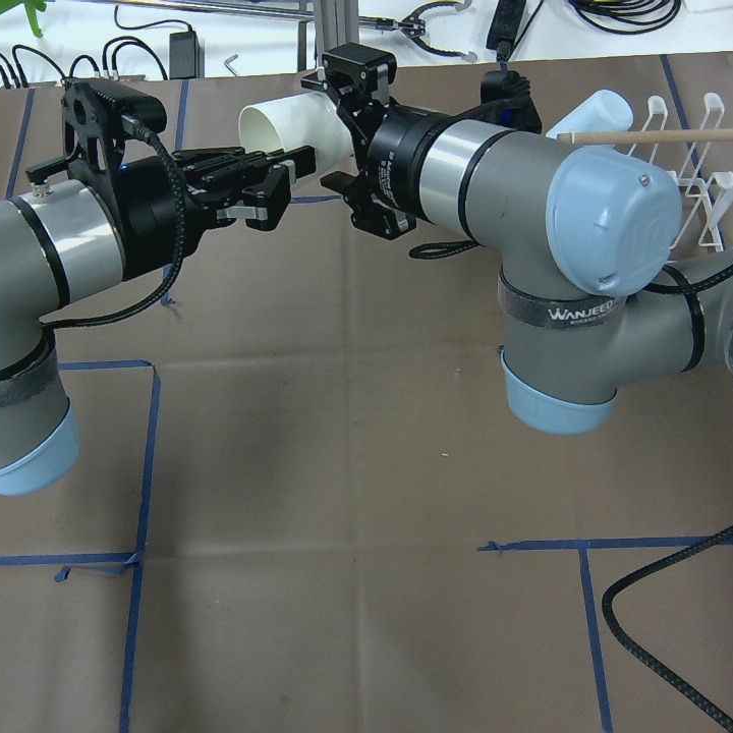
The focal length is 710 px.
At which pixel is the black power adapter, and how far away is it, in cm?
(186, 50), 121.7 cm
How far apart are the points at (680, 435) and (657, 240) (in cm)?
50.8
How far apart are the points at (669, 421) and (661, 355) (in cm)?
41.8
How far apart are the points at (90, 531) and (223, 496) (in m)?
0.155
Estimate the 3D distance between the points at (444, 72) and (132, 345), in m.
0.614
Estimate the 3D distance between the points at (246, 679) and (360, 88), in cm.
58.3
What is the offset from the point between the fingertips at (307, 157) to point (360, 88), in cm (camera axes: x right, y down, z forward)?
4.1, -3.3, -5.8
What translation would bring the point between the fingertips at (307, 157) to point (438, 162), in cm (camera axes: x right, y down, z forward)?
8.9, 3.8, -11.7
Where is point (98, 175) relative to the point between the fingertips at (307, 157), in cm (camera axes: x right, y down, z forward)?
-12.9, 4.8, -12.4
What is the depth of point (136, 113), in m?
0.420
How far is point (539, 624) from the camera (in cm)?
74.5
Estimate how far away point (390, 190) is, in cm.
50.7
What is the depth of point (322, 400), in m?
0.863
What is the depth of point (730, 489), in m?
0.794
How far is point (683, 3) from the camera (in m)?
1.212
